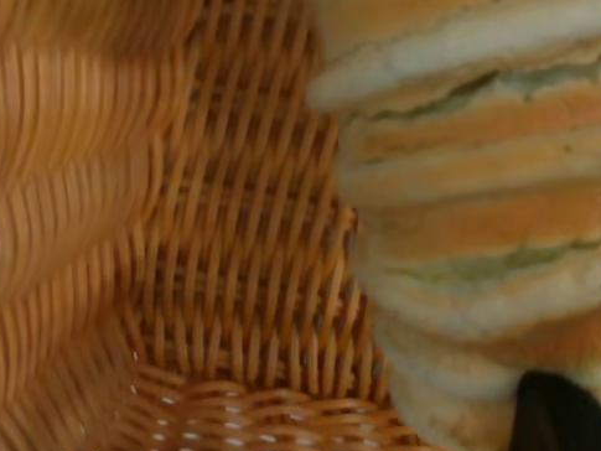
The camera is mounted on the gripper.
What is the direct line distance between point (296, 94) and point (412, 302)? I need it in cm. Leave out the unit.
10.1
Point (457, 372) and point (139, 279): distance? I need it in cm. Leave out the unit.
11.5
How far into the scene is point (248, 37), counting from the camera? I need it in cm. Leave out the unit.
19.6
Going by depth from the camera, is point (457, 372) the nearer one relative to point (271, 91)? (yes/no)
yes
What's the camera's distance to point (139, 279)? I need it in cm. Leave out the unit.
20.4
